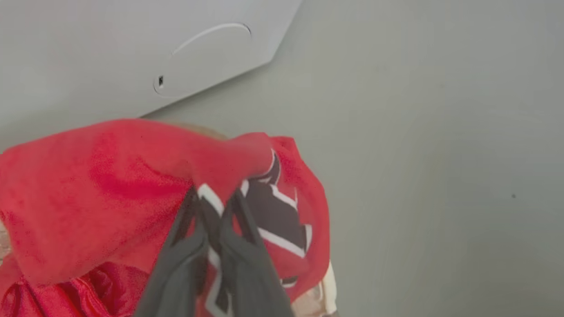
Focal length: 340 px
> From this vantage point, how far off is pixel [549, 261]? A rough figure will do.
479 millimeters
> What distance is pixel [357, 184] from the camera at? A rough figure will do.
441 millimeters
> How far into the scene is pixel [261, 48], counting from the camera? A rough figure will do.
398 millimeters
